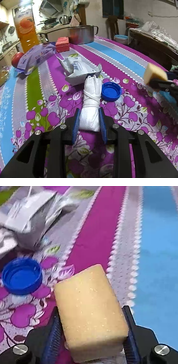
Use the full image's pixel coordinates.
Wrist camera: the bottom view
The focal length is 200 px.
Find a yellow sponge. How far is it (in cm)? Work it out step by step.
Position in the image: (91, 312)
Endpoints: (62, 326), (119, 305)
Size in the image = √((119 − 62)² + (326 − 305)²) = 61 px
Actual size ≈ 3.1 cm
Depth = focal length × actual size / size in the image = 200 × 3.1 / 61 = 10.2 cm
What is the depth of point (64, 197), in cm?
31.4
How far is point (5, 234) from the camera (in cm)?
18.4
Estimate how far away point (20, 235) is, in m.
0.195
